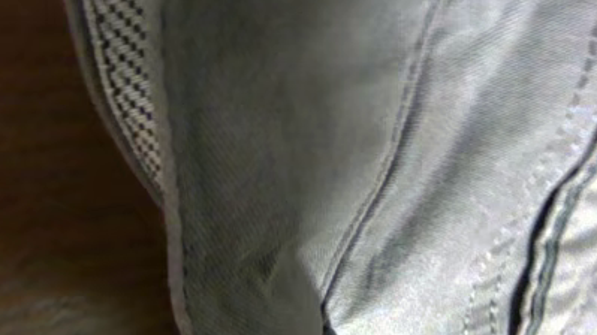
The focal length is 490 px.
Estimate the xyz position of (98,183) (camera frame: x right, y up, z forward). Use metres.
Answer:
(-0.030, -0.002, 0.071)

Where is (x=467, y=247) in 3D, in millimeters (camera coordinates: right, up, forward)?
(43, -20, 123)

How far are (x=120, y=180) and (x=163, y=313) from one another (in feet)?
0.087

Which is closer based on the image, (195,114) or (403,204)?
(195,114)

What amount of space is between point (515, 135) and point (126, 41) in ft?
0.309

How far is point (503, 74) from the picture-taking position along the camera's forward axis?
0.112 m

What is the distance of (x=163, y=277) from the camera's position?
8.2 cm

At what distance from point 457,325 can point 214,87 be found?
9.7cm

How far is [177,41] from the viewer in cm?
7.0

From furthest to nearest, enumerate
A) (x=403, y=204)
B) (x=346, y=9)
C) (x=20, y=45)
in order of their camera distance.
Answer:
(x=403, y=204), (x=346, y=9), (x=20, y=45)

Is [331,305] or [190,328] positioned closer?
[190,328]

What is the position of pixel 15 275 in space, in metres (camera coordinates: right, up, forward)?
(-0.042, -0.016, 0.070)

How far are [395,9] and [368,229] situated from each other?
4.3cm

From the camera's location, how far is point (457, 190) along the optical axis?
11.4cm

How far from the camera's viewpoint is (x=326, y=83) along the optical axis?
0.285 feet

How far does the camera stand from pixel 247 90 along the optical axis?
0.265 ft

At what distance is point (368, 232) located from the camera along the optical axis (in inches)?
4.02

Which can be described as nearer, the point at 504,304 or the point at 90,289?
the point at 90,289

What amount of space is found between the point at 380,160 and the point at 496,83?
0.117 ft

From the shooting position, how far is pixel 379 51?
0.089 metres

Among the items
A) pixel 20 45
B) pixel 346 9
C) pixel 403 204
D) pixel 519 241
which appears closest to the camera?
pixel 20 45

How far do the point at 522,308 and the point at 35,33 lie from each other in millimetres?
146

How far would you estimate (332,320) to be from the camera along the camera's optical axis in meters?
0.104
